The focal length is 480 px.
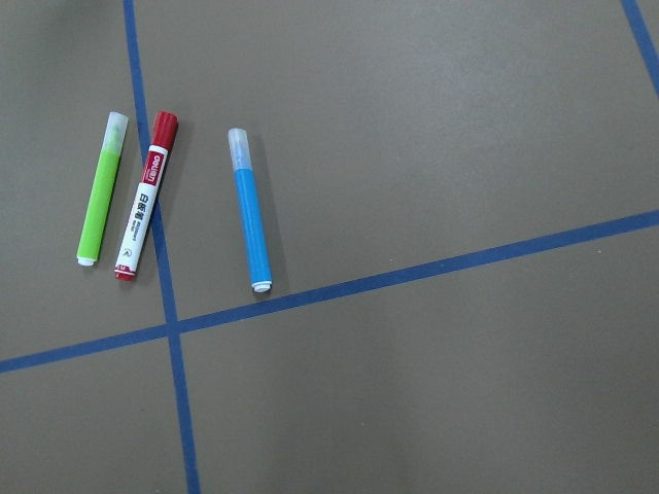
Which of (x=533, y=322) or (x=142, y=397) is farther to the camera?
(x=142, y=397)

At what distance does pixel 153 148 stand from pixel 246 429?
9.28 inches

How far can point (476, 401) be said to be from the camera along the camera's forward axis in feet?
1.060

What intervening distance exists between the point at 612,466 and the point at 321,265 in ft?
0.763

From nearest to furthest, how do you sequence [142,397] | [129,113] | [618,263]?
[618,263]
[142,397]
[129,113]

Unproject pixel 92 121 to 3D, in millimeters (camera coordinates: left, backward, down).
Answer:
(214, -427, -111)

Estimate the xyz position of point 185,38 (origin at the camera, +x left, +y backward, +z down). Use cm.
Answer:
(12.8, -42.3, -18.4)

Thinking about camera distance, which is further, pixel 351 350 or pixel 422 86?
pixel 422 86

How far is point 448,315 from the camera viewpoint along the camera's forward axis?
33.7 centimetres

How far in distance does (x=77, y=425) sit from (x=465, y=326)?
0.311 metres

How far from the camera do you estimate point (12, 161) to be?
0.436 meters

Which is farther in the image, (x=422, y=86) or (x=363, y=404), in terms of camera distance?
(x=422, y=86)

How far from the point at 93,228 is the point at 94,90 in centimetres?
13.6

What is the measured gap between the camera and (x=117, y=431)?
14.53 inches

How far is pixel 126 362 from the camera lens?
378 millimetres

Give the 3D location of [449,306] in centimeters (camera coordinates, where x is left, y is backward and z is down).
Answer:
(-8.5, -33.8, 4.3)

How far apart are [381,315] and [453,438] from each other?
0.314 ft

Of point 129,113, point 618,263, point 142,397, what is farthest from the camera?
point 129,113

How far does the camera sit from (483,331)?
330 mm

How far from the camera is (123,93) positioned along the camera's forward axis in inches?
16.76

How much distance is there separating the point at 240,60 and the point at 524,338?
1.040 feet

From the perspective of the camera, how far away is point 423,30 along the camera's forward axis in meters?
0.379

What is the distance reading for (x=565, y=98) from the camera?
348 mm
